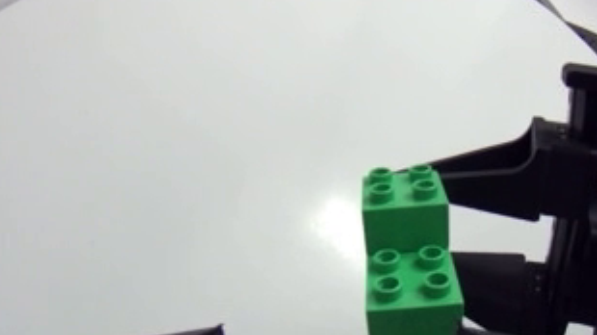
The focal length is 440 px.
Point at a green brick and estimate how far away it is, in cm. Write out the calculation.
Pixel: (415, 297)
Edge pixels: (366, 301), (460, 293)
Apparent size = sqrt((460 - 366)^2 + (301 - 293)^2) = 94 px
Actual size: about 3.1 cm
Depth = focal length * actual size / apparent size = 440 * 3.1 / 94 = 14.5 cm
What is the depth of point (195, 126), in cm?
39.8
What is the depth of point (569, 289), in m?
0.170
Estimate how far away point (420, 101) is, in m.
0.495
